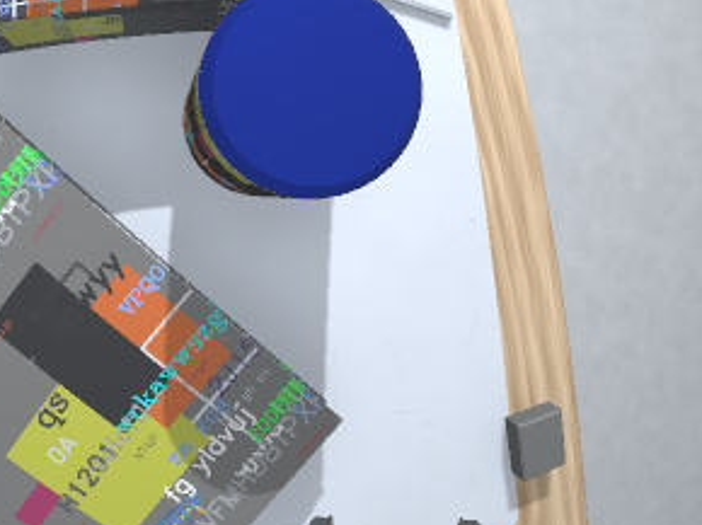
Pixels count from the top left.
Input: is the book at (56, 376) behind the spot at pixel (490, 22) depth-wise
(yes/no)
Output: No.
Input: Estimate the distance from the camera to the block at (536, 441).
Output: It's about 35.7cm away.
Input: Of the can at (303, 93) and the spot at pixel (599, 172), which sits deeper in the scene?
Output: It would be the spot at pixel (599, 172).
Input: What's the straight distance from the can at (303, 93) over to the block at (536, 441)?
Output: My estimate is 25.0cm.
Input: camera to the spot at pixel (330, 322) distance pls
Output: The camera is 33.1cm from the spot at pixel (330, 322).
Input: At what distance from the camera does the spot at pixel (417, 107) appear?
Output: I'd estimate 21.7cm.
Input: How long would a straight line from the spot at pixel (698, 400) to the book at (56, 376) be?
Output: It's about 179.3cm.
